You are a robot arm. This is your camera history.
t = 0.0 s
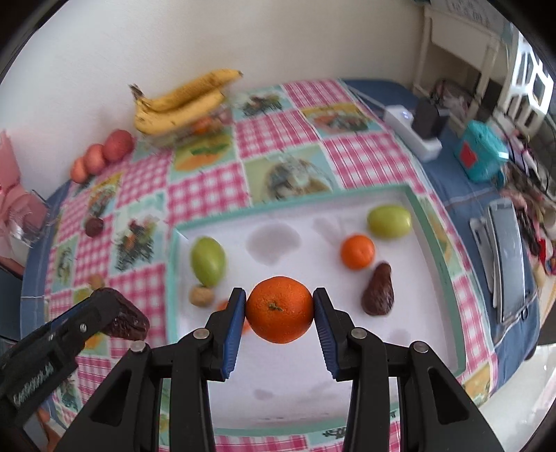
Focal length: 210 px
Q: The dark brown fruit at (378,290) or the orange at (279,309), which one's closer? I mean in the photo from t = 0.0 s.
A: The orange
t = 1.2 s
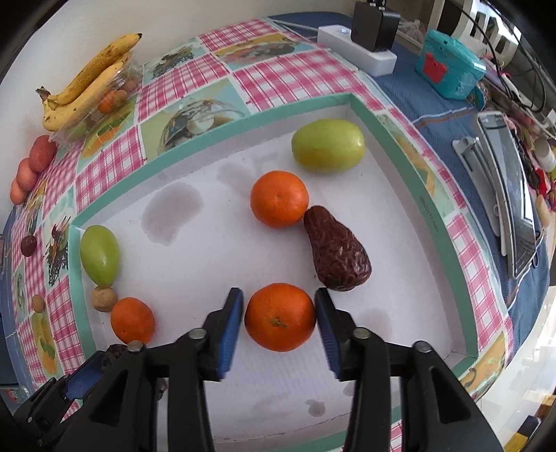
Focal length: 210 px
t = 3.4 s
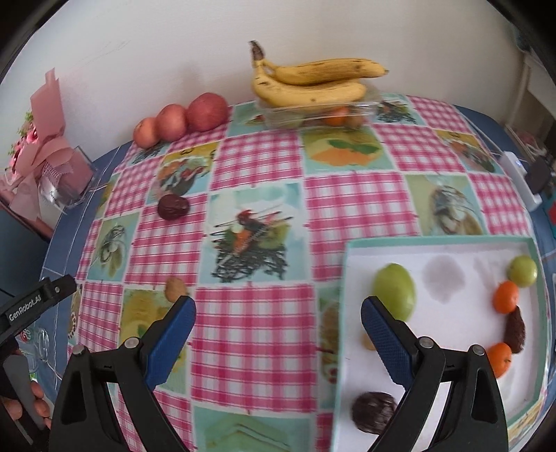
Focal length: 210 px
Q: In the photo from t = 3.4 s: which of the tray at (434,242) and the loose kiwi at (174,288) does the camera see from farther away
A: The loose kiwi
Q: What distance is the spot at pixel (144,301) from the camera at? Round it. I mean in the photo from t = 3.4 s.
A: 22 cm
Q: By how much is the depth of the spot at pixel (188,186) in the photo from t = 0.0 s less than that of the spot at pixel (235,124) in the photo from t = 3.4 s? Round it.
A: 5 cm
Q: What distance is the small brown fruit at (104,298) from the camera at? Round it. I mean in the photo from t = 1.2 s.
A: 13 cm
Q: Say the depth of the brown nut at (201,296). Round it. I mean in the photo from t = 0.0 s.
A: 20 cm
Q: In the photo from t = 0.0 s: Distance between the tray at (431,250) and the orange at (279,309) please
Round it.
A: 20 cm
